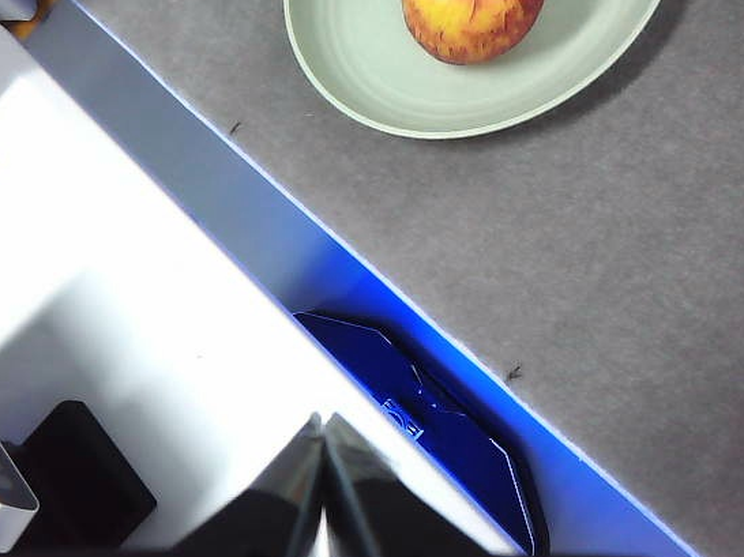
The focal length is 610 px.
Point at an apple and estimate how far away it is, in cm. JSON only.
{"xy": [472, 18], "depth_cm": 27.8}
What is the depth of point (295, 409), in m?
0.330
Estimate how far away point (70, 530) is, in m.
0.340
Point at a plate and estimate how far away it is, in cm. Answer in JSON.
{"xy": [371, 63], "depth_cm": 35.2}
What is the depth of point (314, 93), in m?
0.362
